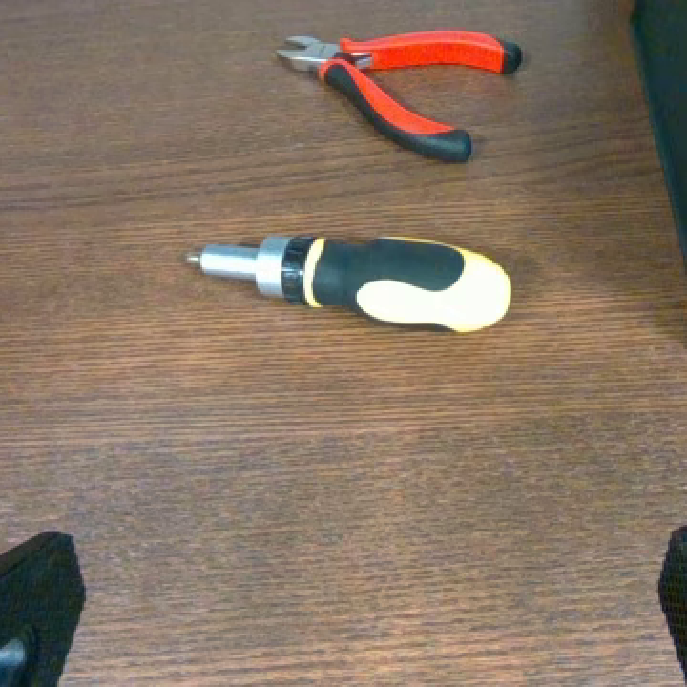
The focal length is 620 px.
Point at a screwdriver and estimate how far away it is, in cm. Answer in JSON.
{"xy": [405, 279], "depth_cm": 19.8}
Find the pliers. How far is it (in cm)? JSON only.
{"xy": [470, 48], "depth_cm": 27.7}
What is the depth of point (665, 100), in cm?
25.0
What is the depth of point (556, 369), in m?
0.211
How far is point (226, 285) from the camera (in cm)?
23.6
